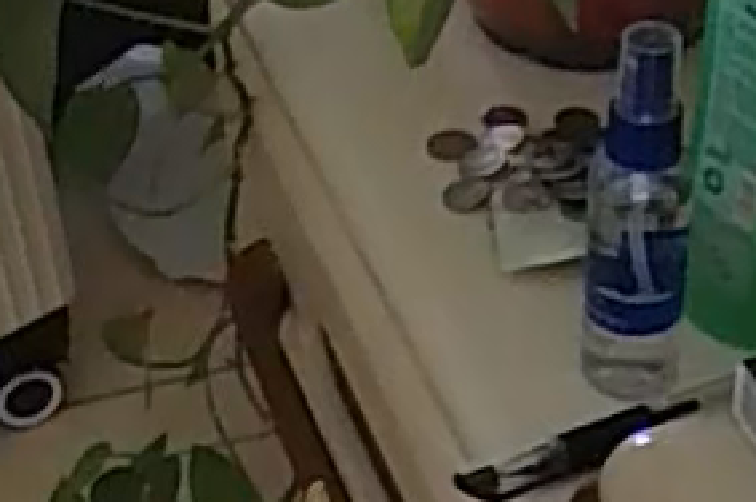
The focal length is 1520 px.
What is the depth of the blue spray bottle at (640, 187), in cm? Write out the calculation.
Edge pixels: (645, 20), (628, 400)
Actual size ~ 12.0 cm
Size in the image = sqrt((645 - 628)**2 + (400 - 20)**2) = 380 px
Distance = focal length * actual size / size in the image = 1520 * 12.0 / 380 = 48.0 cm
